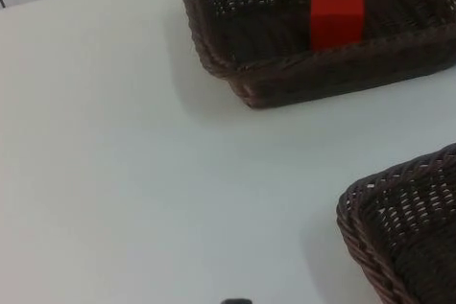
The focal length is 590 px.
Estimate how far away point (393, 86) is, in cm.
57.7
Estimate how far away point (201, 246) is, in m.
0.470
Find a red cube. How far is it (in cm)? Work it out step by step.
Pixel: (337, 13)
Opposite edges: (310, 16), (364, 16)
Size in the image = 364 − 310 = 54 px
Actual size ≈ 4.9 cm
Depth = focal length × actual size / size in the image = 590 × 4.9 / 54 = 53.5 cm
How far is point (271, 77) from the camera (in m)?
0.501
